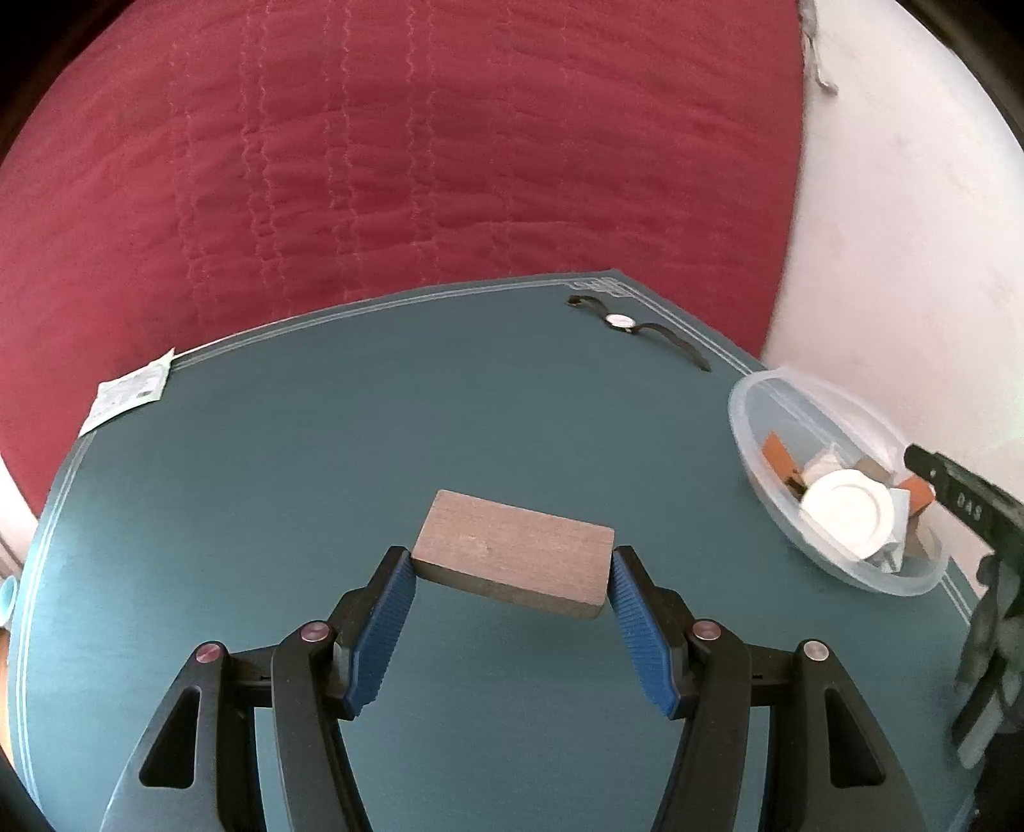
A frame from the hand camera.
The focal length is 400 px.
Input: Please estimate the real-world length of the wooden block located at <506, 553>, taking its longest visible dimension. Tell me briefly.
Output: Maybe 59 mm.
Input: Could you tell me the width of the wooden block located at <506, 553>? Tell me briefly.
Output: That'd be about 29 mm.
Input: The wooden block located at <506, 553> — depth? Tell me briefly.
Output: Close to 115 mm.
